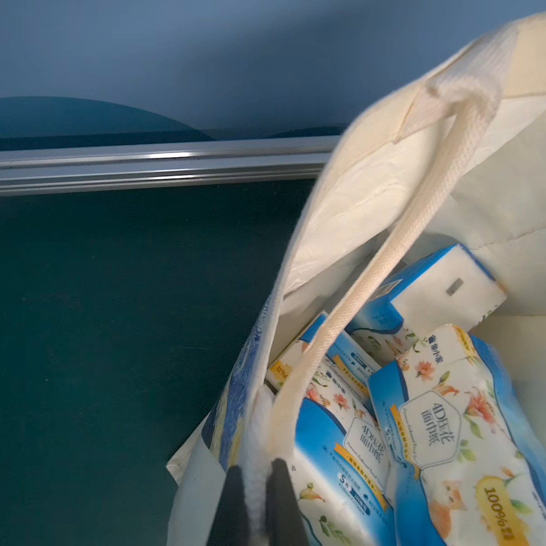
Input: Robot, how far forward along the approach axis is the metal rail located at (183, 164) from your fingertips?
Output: Estimated 0.305 metres.
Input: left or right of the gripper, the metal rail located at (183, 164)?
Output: Left, as far as I can tell.
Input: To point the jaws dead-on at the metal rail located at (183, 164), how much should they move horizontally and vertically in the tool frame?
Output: Move 0.079 metres left and 0.043 metres up.
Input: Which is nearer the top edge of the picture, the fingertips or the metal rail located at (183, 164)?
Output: The metal rail located at (183, 164) is nearer the top of the picture than the fingertips.
